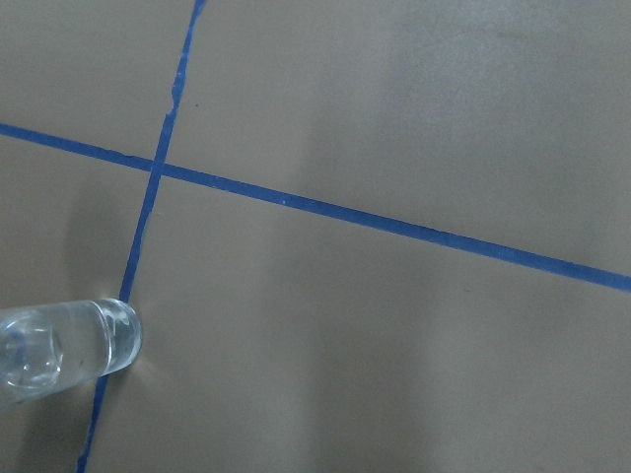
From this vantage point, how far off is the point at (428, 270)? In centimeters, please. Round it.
I'd estimate 33cm.
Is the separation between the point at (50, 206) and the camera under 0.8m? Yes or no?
yes
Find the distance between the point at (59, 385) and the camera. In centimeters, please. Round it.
Its depth is about 30cm.
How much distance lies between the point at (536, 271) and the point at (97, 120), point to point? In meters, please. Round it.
~0.37m
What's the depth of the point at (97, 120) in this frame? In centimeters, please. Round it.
Around 39cm.
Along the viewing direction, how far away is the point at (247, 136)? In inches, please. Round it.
That's 14in.
